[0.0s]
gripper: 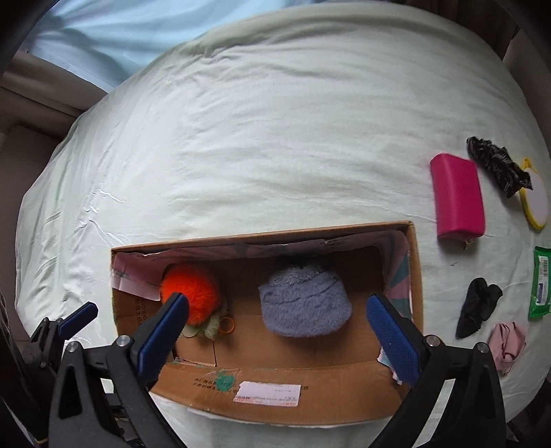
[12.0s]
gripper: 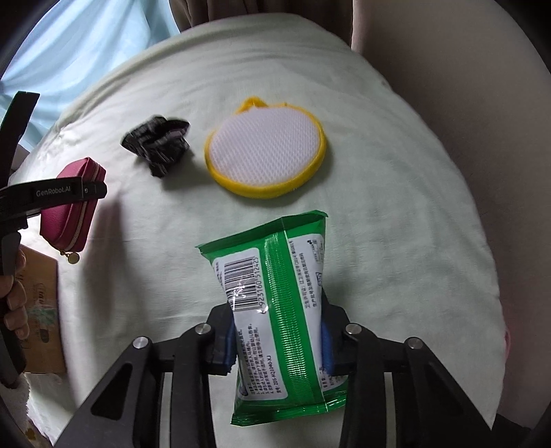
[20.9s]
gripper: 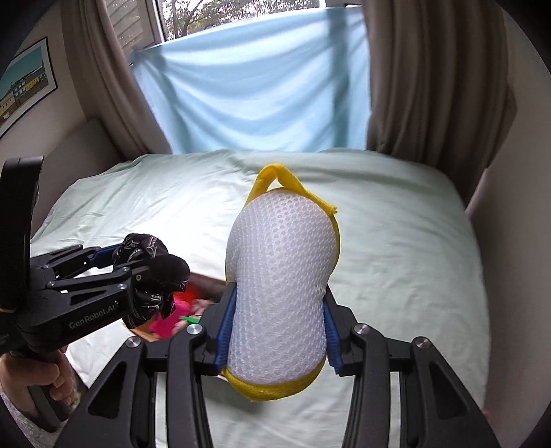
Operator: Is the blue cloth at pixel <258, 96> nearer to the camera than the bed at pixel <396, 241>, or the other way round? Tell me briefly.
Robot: The bed, I think.
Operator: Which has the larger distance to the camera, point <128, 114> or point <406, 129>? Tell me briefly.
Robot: Probably point <128, 114>.
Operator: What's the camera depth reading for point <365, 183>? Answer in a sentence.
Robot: It's 24.3 inches away.
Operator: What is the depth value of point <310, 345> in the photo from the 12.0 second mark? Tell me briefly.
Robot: 3.0 inches from the camera.
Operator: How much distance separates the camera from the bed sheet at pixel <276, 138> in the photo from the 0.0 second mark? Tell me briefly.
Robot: 10.4 inches, roughly.
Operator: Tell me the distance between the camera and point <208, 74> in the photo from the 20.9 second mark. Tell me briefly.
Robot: Approximately 30.2 inches.
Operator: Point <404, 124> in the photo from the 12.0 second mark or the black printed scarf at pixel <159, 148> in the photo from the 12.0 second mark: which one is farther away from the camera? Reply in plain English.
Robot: Point <404, 124> in the photo from the 12.0 second mark, by depth.
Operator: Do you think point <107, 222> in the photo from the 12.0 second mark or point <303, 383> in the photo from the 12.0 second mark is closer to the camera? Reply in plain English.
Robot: Should be point <303, 383> in the photo from the 12.0 second mark.
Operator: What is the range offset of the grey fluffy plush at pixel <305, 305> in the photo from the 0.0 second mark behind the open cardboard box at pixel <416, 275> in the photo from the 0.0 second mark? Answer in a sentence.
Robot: The gap is 1.5 inches.
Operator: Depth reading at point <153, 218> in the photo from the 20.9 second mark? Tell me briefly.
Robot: 26.2 inches.
